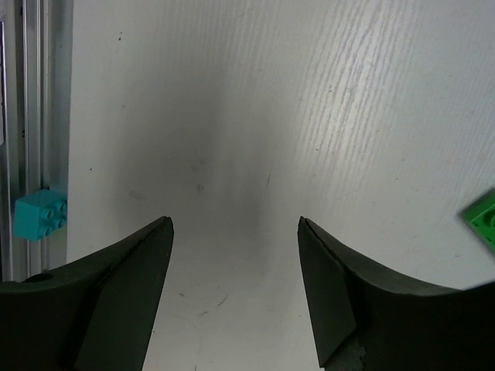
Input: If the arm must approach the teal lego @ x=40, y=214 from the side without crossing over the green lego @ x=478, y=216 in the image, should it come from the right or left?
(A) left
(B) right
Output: A
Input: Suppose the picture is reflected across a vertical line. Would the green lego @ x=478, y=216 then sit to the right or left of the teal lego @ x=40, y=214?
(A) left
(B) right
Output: A
